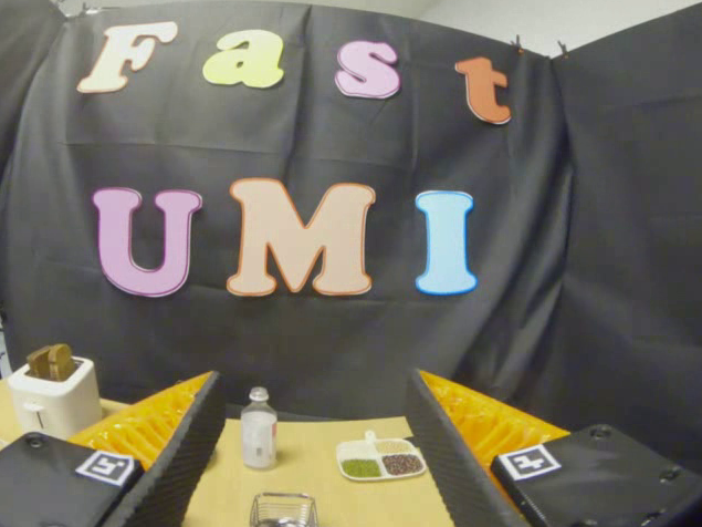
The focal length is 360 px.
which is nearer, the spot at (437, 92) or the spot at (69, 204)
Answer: the spot at (69, 204)
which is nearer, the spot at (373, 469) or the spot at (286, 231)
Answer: the spot at (373, 469)
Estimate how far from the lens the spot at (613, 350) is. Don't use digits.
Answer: seventy-seven centimetres
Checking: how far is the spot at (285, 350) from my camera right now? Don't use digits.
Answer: eighty-seven centimetres
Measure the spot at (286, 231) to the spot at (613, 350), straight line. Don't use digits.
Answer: ninety-six centimetres
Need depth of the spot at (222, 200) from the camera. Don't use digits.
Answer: eighty-six centimetres
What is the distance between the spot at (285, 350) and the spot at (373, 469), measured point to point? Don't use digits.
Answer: forty-one centimetres
